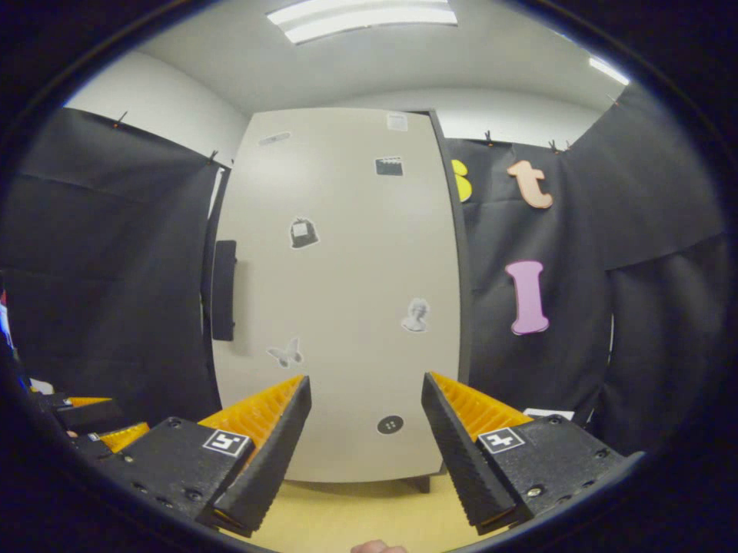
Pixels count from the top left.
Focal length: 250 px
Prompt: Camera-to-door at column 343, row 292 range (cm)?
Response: 31.8 centimeters, roughly.

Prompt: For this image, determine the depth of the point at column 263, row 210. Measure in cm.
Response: I'd estimate 32.4 centimeters.

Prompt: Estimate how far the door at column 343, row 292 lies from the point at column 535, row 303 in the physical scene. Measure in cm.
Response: Somewhere around 77.4 centimeters.

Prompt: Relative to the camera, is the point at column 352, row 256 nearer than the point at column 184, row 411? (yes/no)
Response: yes

